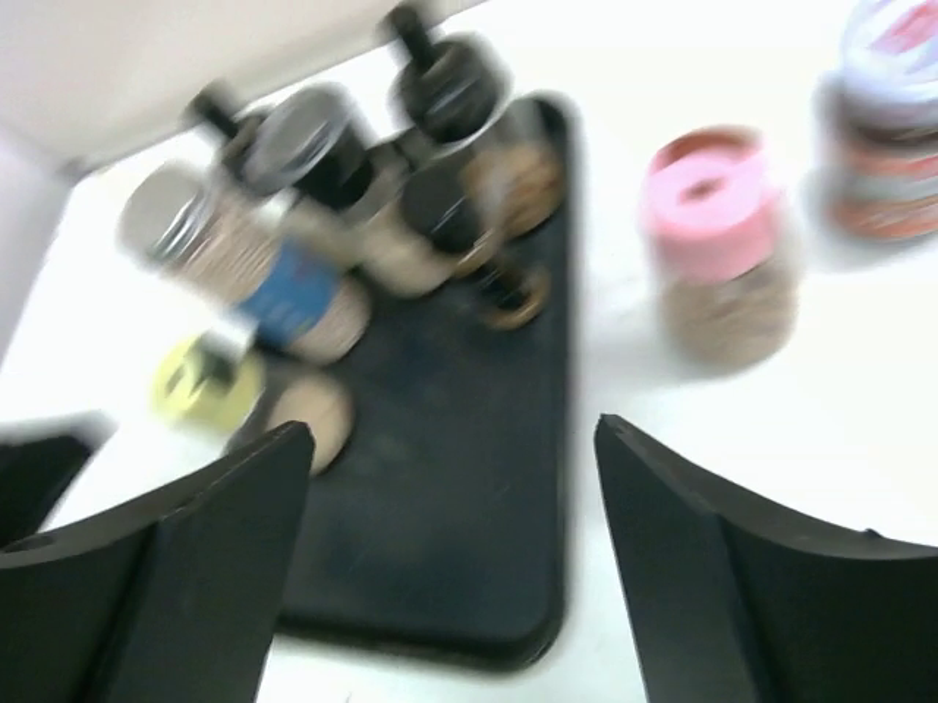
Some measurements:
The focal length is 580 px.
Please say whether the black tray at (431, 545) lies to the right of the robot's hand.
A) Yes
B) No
B)

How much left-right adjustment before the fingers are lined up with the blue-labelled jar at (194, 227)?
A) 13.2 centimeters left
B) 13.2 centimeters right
A)

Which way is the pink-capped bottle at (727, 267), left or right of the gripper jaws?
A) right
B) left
A)

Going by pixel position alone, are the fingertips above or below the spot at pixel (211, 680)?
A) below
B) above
B)

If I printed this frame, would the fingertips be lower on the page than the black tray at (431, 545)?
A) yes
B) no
B)

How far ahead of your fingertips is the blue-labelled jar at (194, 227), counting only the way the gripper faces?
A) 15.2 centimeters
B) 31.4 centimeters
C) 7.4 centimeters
A)

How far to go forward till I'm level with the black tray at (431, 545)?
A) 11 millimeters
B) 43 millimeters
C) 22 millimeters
B)

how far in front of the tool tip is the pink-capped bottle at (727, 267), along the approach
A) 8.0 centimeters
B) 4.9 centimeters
A)

